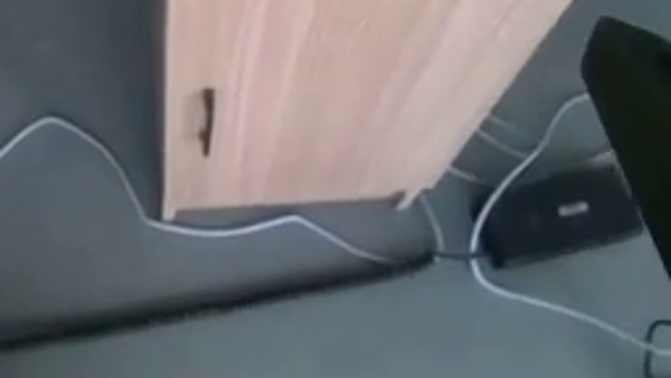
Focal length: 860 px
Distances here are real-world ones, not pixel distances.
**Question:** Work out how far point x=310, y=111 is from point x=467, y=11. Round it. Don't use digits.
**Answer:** twenty centimetres

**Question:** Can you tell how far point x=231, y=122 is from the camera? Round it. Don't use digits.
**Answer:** eighty-three centimetres

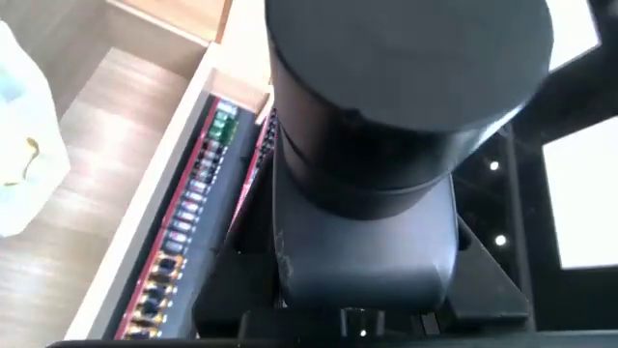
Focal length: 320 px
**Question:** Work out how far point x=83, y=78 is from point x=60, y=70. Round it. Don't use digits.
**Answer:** six centimetres

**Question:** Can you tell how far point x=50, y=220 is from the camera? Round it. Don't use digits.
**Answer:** sixty-three centimetres

